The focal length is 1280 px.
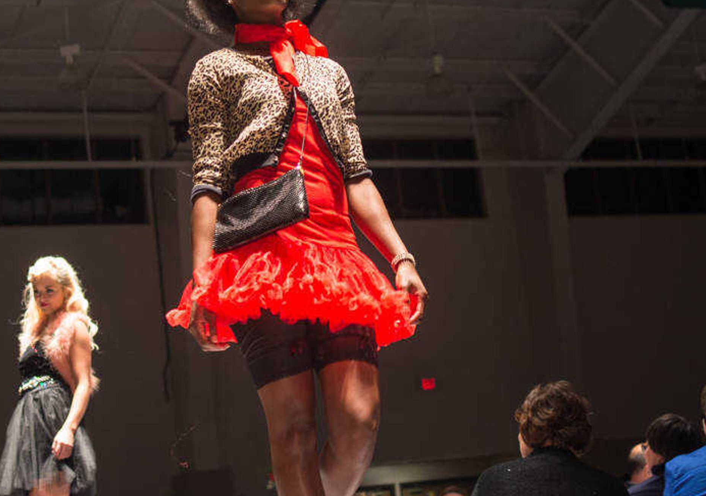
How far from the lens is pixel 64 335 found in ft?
11.8

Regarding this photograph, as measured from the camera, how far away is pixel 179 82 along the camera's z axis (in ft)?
46.5

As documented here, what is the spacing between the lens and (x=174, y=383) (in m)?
14.8

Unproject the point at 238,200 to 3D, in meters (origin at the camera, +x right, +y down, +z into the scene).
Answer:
(-0.19, -0.08, 2.12)

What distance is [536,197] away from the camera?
51.7 ft

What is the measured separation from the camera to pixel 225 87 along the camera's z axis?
87.8 inches

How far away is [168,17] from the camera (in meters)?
12.6

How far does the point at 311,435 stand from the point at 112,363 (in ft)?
42.3

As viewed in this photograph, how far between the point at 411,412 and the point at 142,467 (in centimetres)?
332

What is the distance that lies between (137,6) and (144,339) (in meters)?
4.12

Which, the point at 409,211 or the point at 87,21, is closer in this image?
the point at 87,21

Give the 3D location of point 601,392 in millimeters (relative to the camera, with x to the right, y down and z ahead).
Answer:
(3058, 1781, 16279)

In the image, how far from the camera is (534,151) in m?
15.8

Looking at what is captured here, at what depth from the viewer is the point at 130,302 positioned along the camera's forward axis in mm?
14765

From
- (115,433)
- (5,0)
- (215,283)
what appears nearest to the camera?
(215,283)

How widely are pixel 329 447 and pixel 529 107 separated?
45.9 feet

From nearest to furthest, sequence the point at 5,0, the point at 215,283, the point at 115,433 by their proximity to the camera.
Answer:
the point at 215,283
the point at 5,0
the point at 115,433

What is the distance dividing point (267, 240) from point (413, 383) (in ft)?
44.9

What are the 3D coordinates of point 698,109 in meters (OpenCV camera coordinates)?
(4.43, -1.79, 16.87)

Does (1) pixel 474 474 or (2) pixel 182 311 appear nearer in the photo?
(2) pixel 182 311

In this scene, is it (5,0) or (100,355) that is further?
(100,355)

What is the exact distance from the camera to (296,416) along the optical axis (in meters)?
2.03

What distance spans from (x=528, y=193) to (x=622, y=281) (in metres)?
1.82
